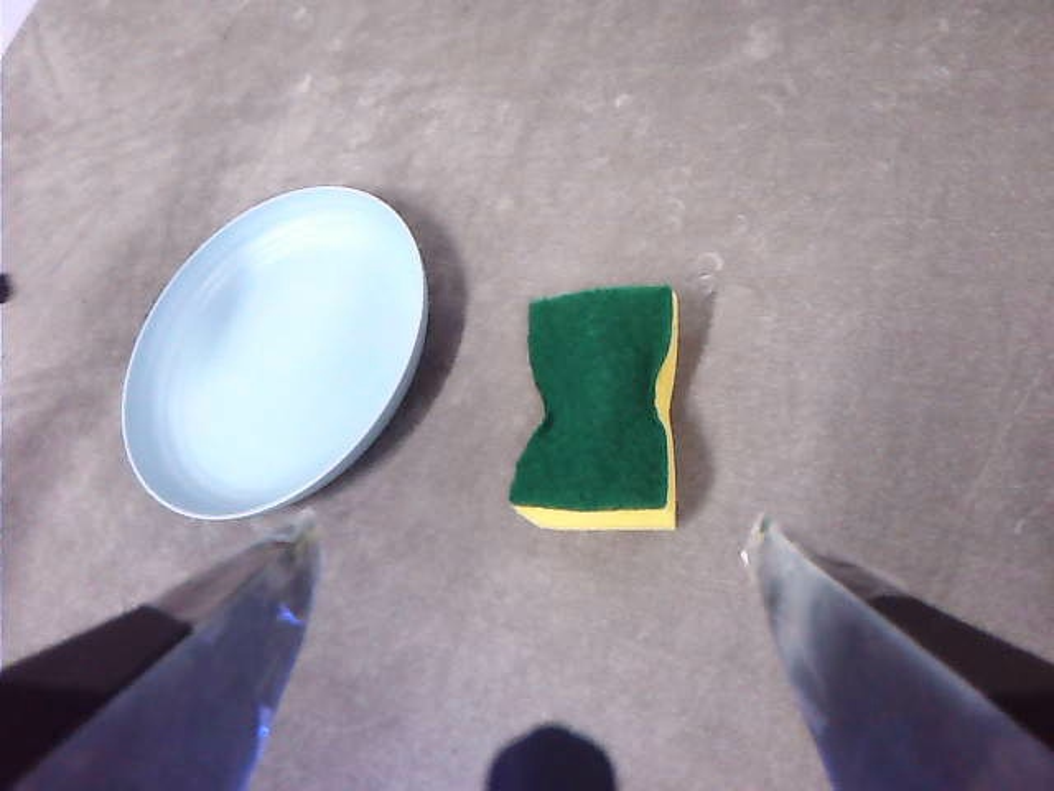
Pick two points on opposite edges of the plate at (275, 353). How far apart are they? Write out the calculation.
Physical size ≈ 20.1 cm
Edges: (144, 486), (404, 226)
Size in pixels = √((404 - 144)² + (486 - 226)²) = 368 px
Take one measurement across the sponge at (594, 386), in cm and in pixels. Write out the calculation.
Physical size ≈ 10.1 cm
Edges: (592, 528), (596, 291)
Size in pixels = √((596 - 592)² + (528 - 291)²) = 237 px
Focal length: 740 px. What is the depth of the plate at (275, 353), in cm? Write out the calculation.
Distance from the camera = focal length · physical size / size in pixels = 740 · 20.1 / 368 = 40.4 cm
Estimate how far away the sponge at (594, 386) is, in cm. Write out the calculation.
Distance from the camera = focal length · physical size / size in pixels = 740 · 10.1 / 237 = 31.5 cm
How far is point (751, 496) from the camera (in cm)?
30.2
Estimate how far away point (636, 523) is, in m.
0.298
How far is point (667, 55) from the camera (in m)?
0.411
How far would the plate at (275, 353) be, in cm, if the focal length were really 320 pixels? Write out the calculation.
Distance from the camera = focal length · physical size / size in pixels = 320 · 20.1 / 368 = 17.5 cm
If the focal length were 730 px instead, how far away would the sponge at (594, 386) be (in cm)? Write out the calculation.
Distance from the camera = focal length · physical size / size in pixels = 730 · 10.1 / 237 = 31.1 cm
